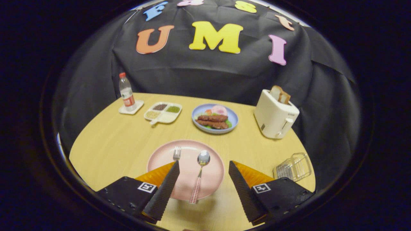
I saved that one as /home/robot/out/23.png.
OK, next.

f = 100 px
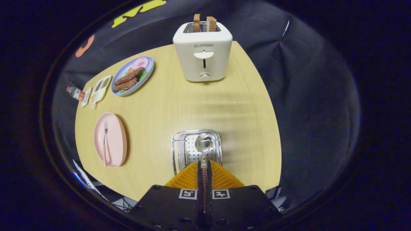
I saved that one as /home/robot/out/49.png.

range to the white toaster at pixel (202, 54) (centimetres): 17.8
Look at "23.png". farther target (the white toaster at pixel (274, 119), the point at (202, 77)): point at (202, 77)
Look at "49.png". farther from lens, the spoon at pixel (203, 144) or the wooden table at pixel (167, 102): wooden table
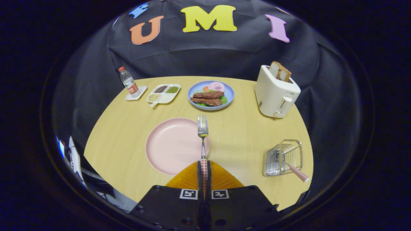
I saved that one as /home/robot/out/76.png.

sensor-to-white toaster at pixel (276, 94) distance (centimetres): 28.8
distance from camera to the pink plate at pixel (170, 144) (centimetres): 30.3
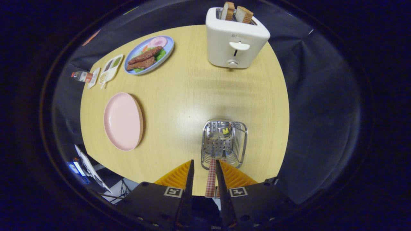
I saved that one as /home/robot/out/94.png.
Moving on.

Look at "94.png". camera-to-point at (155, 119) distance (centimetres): 27.2
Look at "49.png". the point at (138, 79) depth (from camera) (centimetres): 28.2
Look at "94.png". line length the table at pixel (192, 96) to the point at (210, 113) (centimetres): 7.2
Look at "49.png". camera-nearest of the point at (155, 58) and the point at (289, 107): point at (155, 58)
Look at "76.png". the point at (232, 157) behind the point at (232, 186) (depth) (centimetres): 20.5
